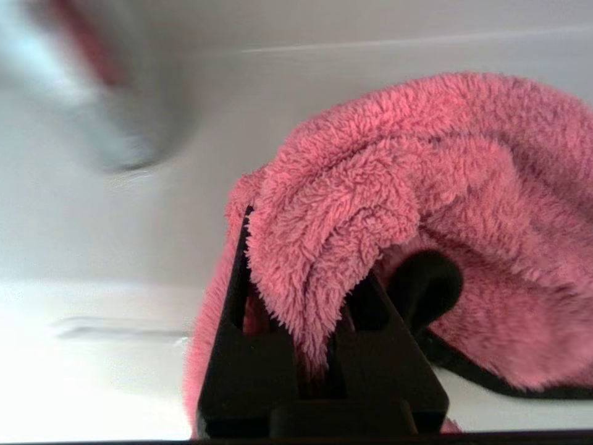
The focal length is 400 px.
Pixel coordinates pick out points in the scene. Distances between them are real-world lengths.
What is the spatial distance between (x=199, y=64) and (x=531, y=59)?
5.46 inches

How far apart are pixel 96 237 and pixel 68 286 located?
2.2 centimetres

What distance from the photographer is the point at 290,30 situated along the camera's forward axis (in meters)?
0.170

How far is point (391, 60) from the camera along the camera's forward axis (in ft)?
0.560

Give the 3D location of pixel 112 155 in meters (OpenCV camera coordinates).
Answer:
(-0.077, -0.028, 0.160)

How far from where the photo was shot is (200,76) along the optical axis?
0.177m

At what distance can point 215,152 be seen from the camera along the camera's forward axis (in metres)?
0.165

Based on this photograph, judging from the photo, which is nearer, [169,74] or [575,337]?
[575,337]

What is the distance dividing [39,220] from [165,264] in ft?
0.208

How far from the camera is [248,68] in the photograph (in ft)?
0.578

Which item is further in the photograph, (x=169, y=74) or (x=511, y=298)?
(x=169, y=74)

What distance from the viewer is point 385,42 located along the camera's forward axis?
173mm

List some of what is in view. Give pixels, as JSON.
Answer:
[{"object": "towel", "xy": [484, 204]}]

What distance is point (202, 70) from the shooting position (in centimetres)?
17.8

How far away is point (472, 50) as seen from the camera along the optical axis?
16.9cm

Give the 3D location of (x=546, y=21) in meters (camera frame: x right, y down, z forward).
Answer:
(0.099, -0.080, 0.166)

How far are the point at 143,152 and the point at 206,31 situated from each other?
0.059 meters
